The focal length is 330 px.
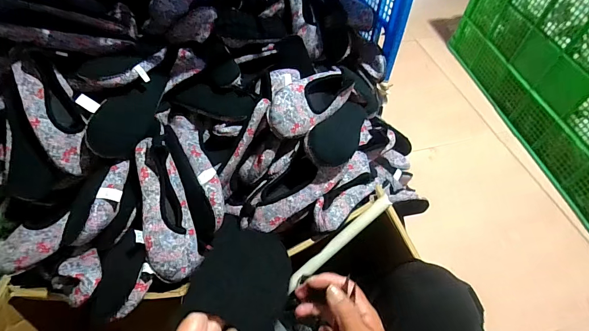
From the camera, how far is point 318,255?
0.68 metres

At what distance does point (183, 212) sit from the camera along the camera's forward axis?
0.61 m

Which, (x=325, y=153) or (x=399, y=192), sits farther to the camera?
(x=399, y=192)

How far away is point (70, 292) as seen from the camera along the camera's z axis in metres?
0.49

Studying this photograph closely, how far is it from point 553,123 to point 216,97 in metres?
1.13

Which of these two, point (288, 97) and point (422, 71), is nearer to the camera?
point (288, 97)

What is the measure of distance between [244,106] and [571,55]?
43.03 inches

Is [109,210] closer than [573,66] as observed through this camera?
Yes

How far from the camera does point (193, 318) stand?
0.29 metres

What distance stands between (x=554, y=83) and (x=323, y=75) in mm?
915

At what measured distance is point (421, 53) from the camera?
1662 mm

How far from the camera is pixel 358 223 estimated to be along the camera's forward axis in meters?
0.68

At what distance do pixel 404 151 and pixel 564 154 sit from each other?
1.777 feet

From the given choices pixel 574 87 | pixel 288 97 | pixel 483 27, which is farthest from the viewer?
pixel 483 27

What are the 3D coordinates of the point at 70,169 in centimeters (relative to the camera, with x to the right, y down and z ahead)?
(-41.4, 0.7, 59.9)

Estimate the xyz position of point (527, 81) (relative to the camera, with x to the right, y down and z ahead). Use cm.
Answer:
(85.6, -30.8, 124.7)

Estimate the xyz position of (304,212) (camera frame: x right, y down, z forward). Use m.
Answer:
(0.019, 0.096, 0.677)

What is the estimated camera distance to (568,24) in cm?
113.1

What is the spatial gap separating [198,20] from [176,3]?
6.4cm

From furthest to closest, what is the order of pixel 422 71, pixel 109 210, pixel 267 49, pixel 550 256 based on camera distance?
pixel 422 71 → pixel 550 256 → pixel 267 49 → pixel 109 210

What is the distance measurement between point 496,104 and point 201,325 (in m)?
1.50

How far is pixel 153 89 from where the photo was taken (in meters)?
0.82

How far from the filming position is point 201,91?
2.472 ft
